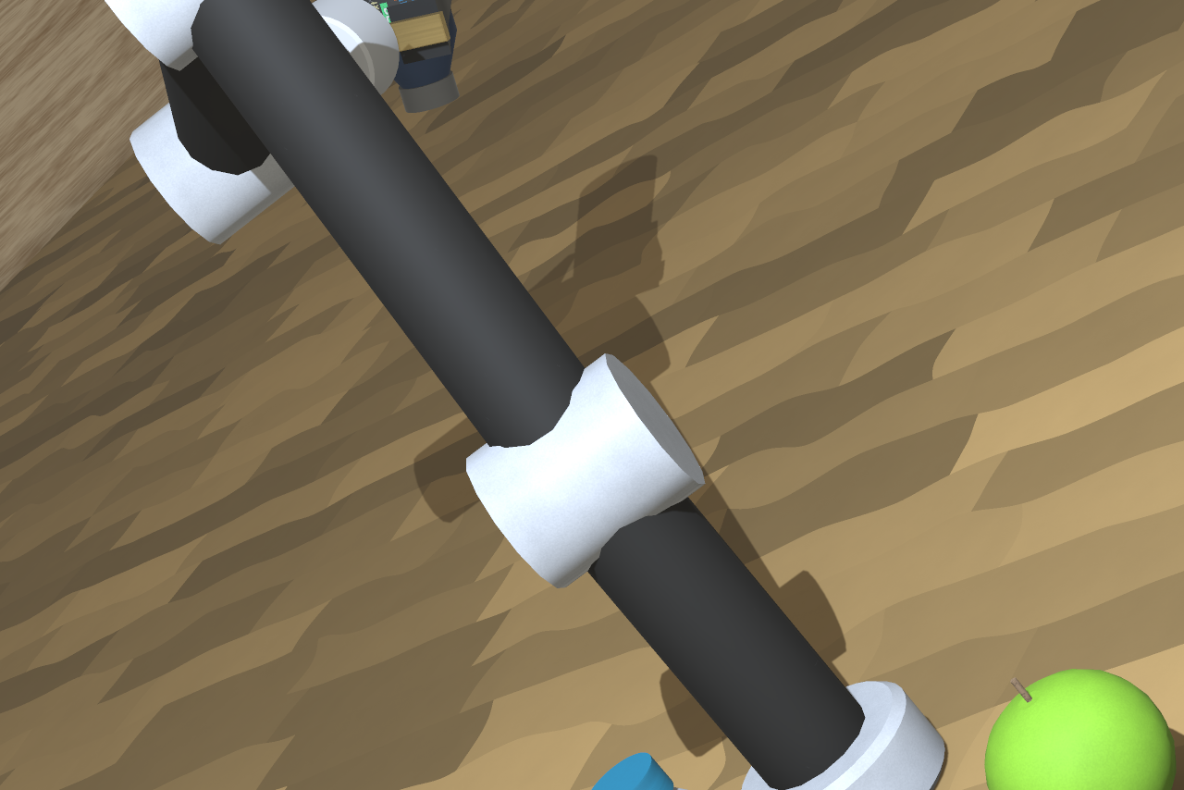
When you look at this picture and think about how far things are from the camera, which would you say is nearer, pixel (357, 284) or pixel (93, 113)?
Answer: Pixel (357, 284)
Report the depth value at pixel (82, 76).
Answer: About 4.53 metres
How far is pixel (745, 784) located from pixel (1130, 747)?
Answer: About 0.24 metres
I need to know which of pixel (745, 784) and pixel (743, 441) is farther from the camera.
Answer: Pixel (743, 441)
